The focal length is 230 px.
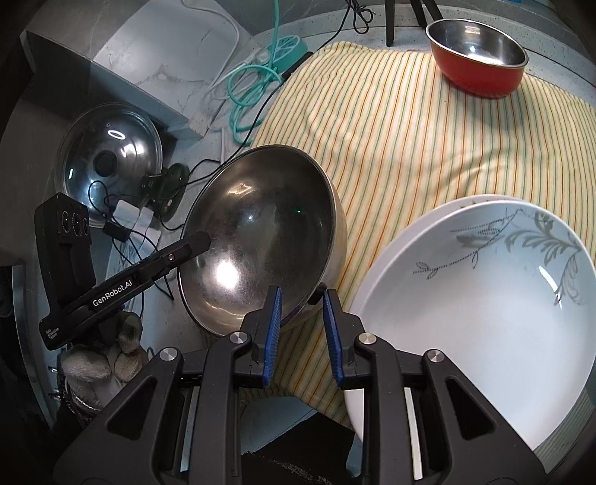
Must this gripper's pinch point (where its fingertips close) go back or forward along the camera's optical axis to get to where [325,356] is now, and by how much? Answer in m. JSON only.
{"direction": "forward", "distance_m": 0.047}

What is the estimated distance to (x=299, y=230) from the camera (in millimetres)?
170

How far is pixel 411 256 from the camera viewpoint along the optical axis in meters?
0.12

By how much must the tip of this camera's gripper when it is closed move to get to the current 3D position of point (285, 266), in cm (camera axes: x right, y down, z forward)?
(-1.1, -1.4, 4.3)

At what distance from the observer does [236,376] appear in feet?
0.21

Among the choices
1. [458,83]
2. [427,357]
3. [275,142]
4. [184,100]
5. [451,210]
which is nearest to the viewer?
[427,357]

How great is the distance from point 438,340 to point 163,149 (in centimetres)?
68.4

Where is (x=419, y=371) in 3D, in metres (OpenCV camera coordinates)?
(0.044, 0.049, 0.064)

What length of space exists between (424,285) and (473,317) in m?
0.04

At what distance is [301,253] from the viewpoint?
166 mm

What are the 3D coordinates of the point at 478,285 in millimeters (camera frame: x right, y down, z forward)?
(113, 31, 110)

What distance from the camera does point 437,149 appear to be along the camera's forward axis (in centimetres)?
16.2

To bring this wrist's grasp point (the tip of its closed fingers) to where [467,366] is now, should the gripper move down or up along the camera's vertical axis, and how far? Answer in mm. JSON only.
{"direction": "down", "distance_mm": 51}

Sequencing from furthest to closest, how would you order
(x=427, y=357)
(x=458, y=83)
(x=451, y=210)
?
(x=458, y=83)
(x=451, y=210)
(x=427, y=357)

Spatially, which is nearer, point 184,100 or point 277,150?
point 277,150

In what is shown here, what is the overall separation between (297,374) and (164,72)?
0.54 meters

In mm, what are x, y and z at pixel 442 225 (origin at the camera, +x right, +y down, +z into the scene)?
(79, -6, 109)

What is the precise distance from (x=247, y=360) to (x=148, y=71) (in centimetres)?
50.4

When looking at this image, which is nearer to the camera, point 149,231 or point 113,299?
point 113,299

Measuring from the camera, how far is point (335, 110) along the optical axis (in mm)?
230

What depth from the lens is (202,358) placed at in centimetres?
7.3

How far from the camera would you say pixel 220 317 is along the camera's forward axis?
0.16 m

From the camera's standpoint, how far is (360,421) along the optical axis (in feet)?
0.33

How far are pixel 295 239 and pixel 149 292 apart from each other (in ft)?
1.36

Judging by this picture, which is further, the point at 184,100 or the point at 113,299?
the point at 184,100

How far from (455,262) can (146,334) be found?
54.2 centimetres

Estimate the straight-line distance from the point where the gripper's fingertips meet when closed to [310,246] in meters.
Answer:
0.04
